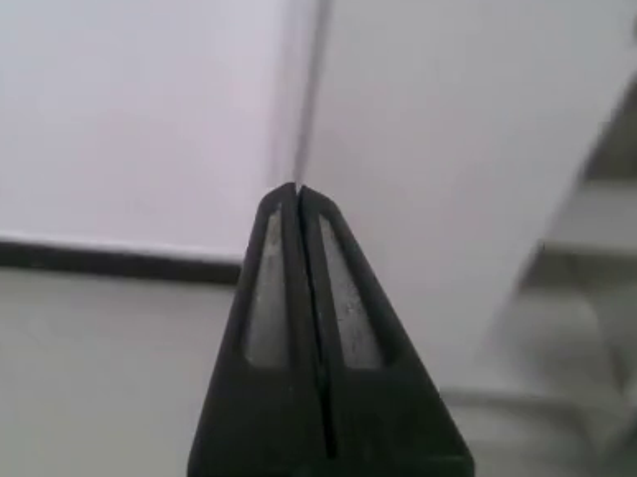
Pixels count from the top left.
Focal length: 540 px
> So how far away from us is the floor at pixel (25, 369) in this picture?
about 33.3 inches
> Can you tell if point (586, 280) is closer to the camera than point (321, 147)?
nope
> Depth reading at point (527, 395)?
about 33.2 inches
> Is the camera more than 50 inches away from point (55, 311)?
nope
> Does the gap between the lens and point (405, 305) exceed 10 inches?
yep
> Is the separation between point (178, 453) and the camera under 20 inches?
nope
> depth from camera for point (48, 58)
about 28.5 inches
